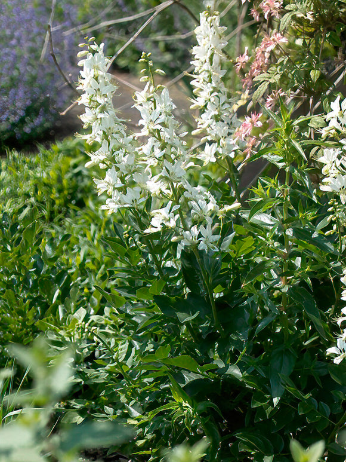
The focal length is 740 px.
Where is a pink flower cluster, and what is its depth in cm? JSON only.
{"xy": [260, 57], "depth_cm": 168.8}
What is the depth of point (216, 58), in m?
1.258
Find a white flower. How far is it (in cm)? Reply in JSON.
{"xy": [207, 238], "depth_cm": 121.4}
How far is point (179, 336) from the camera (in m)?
1.352
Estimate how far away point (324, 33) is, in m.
1.612
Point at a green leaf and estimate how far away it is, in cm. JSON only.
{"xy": [94, 436], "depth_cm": 64.4}
